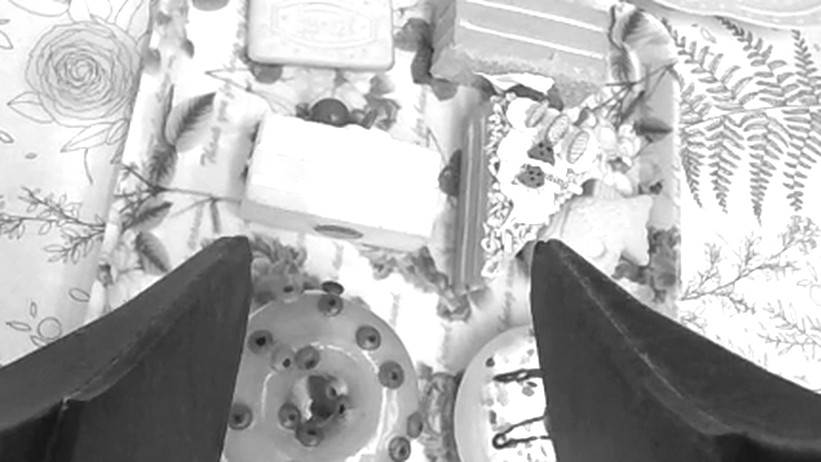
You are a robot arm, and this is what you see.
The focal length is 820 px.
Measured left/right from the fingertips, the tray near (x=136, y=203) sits ninety millimetres to the left.
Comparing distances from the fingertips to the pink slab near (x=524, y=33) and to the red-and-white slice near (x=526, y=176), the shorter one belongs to the red-and-white slice.
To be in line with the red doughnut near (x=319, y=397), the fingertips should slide twenty-four millimetres to the left.
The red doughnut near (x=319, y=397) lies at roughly two hundred fifty-five millimetres from the camera.
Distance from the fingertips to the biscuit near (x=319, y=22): one hundred eighty-two millimetres.
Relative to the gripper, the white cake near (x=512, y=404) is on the right.
